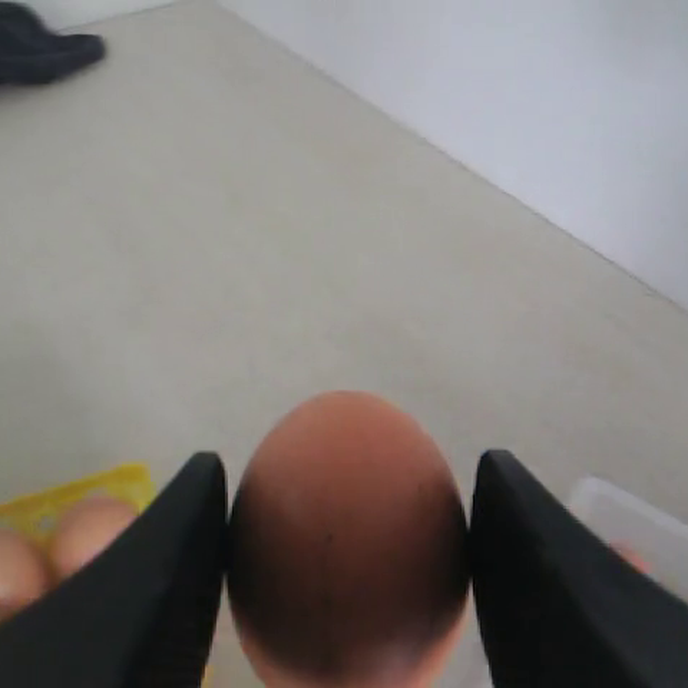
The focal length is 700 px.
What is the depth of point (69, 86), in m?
0.732
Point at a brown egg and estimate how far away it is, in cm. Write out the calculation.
Pixel: (349, 566)
Endpoints: (231, 539), (465, 539)
Apparent size = 465 - 231 = 234 px
Real size ≈ 3.6 cm
Distance = focal length · real size / apparent size = 700 · 3.6 / 234 = 10.8 cm
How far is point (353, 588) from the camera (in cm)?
9.8
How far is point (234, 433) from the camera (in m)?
0.430
